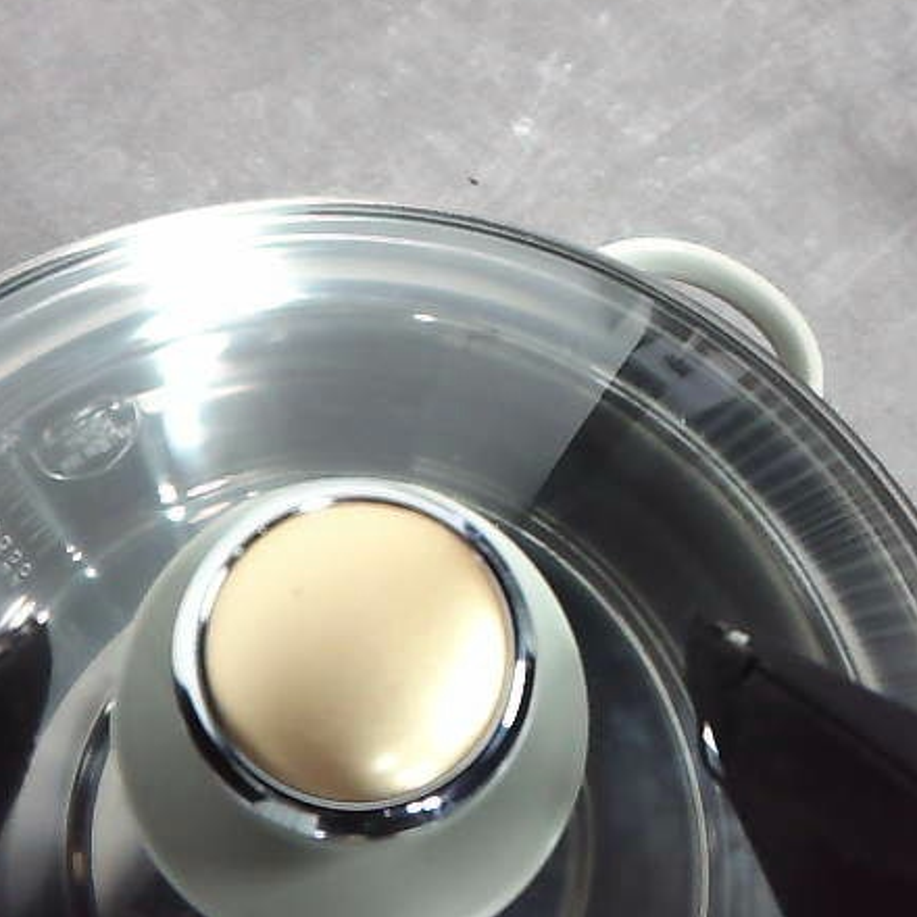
how far to the lid seen at 171,369 from gripper tips in each direction
Answer in a sentence. -> Seen from the gripper's frame, the fingertips reach the lid seen at 171,369 by moving 4.6 cm to the left, 1.3 cm up and 9.8 cm forward.
